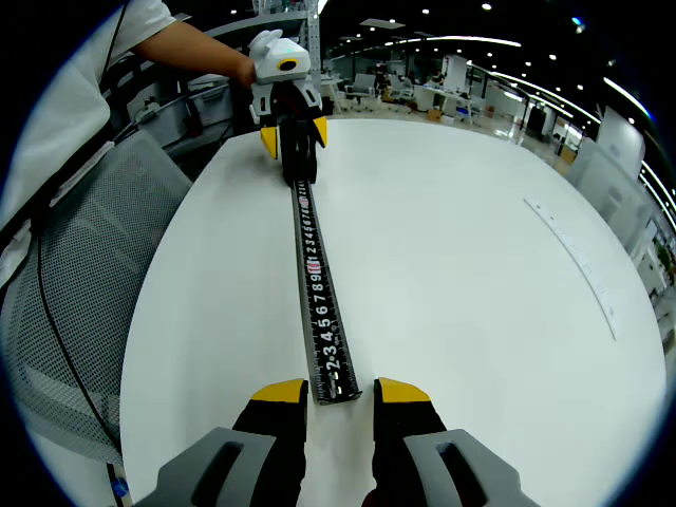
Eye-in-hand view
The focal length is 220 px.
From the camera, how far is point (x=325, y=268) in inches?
7.4 in
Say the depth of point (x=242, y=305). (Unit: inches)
6.7 in
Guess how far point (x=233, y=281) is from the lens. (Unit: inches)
7.4 in
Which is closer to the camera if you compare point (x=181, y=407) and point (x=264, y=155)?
point (x=181, y=407)
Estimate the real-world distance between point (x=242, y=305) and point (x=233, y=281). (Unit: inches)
1.2 in
